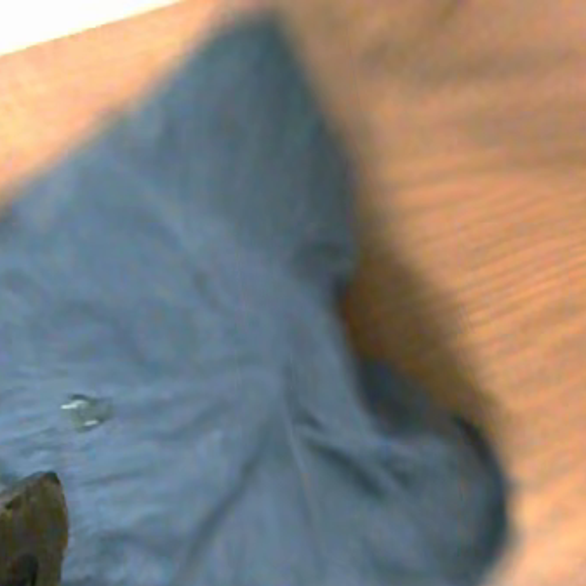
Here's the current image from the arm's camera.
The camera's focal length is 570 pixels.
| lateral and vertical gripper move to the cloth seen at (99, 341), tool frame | left: 4.6 inches / down: 2.2 inches |
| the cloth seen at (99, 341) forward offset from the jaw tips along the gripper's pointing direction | 6.6 inches |
